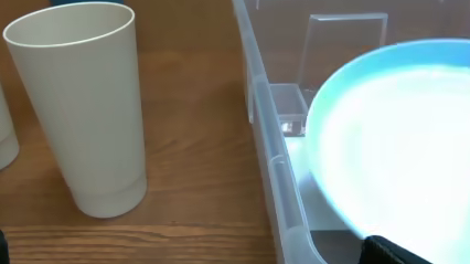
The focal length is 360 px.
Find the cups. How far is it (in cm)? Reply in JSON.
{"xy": [81, 111], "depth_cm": 24.2}
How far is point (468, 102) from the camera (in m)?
0.259
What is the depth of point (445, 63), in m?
0.271
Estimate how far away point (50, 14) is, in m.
0.277
